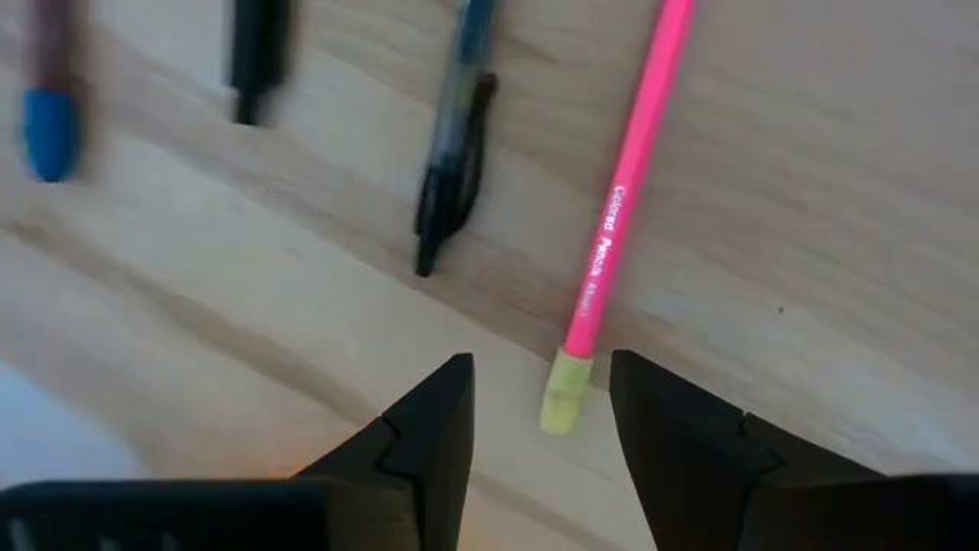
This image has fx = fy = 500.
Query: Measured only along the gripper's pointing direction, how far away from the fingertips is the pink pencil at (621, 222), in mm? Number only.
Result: 33
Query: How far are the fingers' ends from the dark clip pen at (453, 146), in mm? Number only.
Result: 63
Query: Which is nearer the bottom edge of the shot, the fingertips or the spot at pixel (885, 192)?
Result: the fingertips
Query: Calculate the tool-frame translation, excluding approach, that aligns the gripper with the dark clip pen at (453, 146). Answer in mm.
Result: 21 to the left, then 44 up
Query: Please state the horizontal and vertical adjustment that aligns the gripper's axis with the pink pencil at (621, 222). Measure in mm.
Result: 24 to the right, then 25 up
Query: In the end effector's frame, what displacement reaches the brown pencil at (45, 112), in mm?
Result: 136 to the left, then 53 up, then 48 forward
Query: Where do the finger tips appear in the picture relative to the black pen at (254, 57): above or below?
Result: below
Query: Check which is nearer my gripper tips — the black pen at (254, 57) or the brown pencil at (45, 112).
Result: black pen
